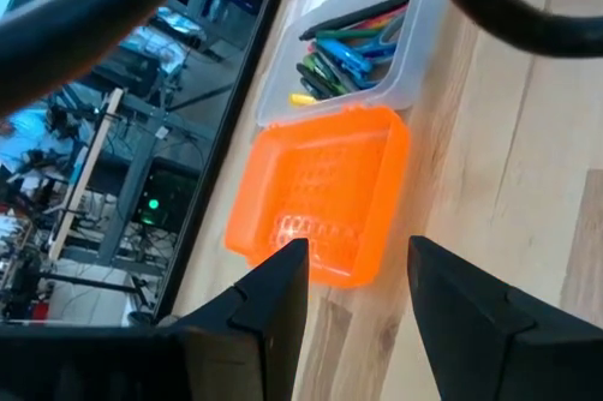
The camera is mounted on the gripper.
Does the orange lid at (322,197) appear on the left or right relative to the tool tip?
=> left
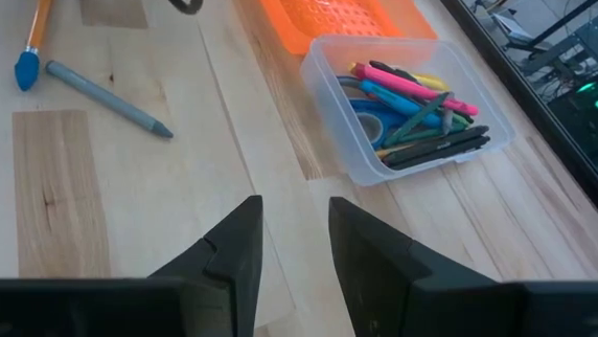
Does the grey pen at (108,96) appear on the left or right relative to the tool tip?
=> left
